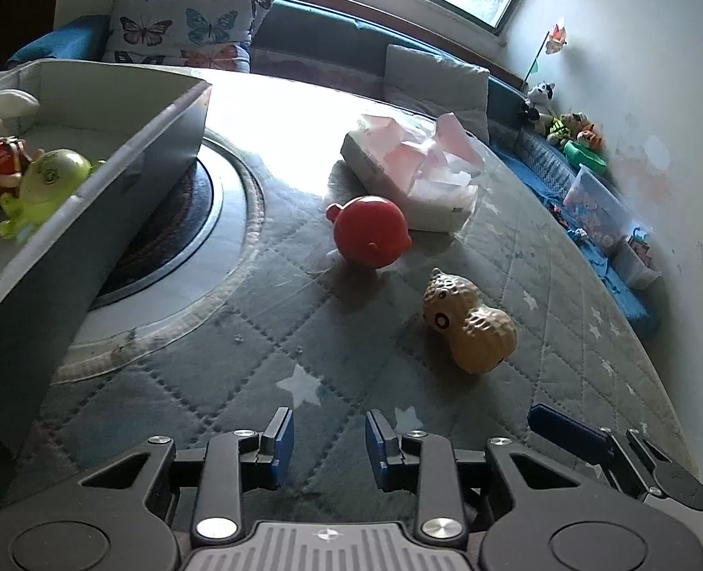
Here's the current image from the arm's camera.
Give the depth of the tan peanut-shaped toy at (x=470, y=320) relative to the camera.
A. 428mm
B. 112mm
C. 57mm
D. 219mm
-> D
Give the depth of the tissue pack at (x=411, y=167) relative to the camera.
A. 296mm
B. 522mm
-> A
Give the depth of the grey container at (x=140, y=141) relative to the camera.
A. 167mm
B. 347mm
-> A
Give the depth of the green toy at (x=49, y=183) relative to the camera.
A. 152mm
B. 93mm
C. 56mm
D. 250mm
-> A
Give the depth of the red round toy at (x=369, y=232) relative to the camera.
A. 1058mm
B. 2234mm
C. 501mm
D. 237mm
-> D
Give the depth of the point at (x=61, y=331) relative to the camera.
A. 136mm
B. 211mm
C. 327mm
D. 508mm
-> A
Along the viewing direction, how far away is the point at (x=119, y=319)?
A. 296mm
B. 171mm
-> B
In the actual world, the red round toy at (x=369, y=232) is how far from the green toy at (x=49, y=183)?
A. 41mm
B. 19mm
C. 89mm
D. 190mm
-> D
